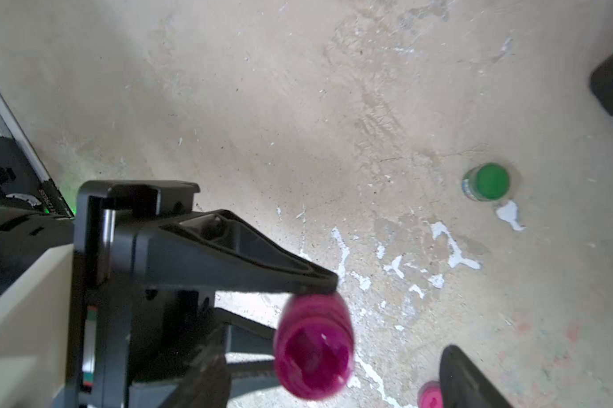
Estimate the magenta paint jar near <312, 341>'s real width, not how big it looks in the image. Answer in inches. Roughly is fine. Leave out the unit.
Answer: 1
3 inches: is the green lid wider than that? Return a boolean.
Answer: false
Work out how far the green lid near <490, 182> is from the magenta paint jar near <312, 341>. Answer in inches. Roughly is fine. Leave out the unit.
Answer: 9
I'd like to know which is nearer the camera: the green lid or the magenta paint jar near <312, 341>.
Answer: magenta paint jar
